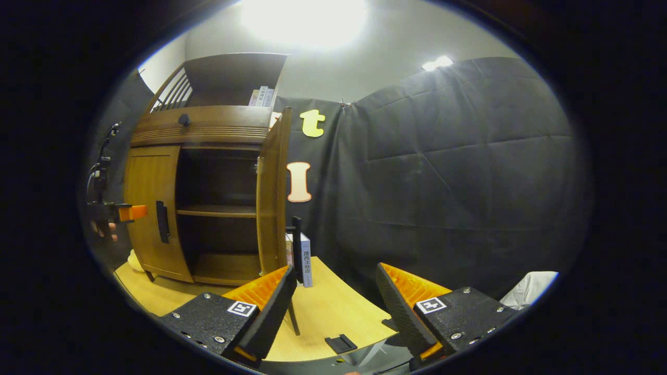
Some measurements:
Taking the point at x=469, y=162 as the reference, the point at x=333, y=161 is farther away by 30 in.
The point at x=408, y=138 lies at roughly 28 in from the camera.
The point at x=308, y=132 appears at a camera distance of 47 in.
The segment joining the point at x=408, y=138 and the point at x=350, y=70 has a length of 59 in.
